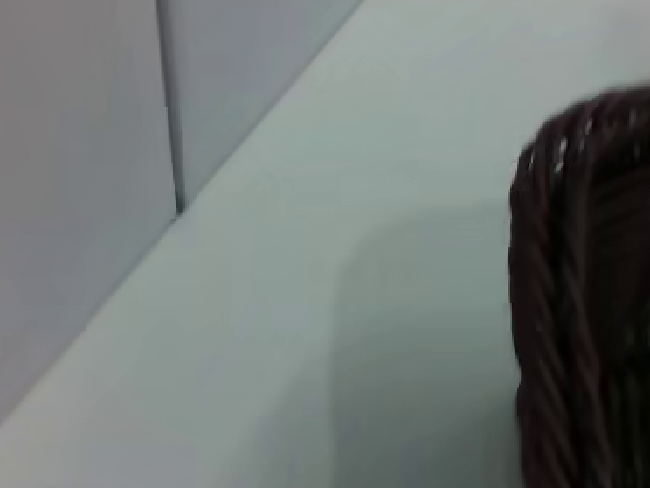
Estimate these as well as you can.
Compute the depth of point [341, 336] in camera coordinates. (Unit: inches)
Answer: around 14.6 inches
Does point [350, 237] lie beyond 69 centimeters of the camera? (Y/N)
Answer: N
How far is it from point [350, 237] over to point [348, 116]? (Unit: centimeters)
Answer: around 5.9 centimeters
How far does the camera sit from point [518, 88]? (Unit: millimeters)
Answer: around 451 millimeters
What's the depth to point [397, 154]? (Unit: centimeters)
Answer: around 42.1 centimeters
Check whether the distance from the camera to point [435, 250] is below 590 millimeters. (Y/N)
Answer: Y
